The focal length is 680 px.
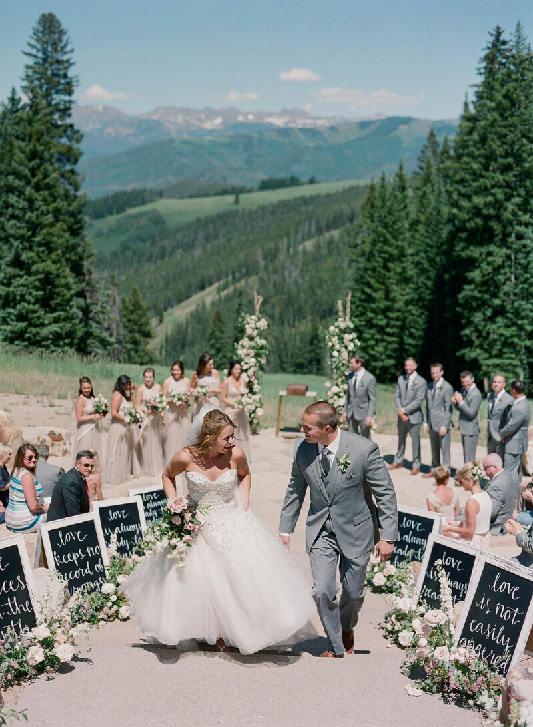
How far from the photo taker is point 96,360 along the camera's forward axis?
26.8 meters

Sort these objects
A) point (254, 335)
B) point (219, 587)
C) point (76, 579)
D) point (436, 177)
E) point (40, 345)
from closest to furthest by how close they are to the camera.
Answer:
point (219, 587) → point (76, 579) → point (254, 335) → point (40, 345) → point (436, 177)

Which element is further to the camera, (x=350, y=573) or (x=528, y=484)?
(x=528, y=484)

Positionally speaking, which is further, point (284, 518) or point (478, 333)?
point (478, 333)

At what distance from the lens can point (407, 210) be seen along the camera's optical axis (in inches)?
2223

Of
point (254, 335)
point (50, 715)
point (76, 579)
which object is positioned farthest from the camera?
point (254, 335)

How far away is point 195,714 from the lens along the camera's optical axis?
4250 millimetres

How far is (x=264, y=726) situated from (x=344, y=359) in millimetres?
10744

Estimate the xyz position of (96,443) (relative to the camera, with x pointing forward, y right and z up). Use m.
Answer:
(11.16, -2.81, -1.32)

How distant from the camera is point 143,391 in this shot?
1173 centimetres

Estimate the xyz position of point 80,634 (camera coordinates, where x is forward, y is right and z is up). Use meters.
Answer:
(5.30, -1.45, -2.12)

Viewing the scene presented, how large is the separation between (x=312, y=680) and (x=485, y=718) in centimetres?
116

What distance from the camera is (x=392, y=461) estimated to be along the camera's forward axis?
13.2 meters

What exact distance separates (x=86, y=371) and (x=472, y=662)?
18.3 metres

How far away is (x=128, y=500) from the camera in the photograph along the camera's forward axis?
766cm

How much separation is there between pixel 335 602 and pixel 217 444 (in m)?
1.58

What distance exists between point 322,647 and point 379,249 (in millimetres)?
47954

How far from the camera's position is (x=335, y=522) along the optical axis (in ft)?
17.8

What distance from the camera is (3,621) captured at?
5.26 m

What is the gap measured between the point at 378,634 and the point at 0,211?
33784 mm

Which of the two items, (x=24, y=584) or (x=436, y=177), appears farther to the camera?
(x=436, y=177)

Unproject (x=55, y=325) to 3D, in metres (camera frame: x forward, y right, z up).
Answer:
(33.38, -10.39, 1.89)

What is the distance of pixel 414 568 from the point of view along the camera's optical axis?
294 inches
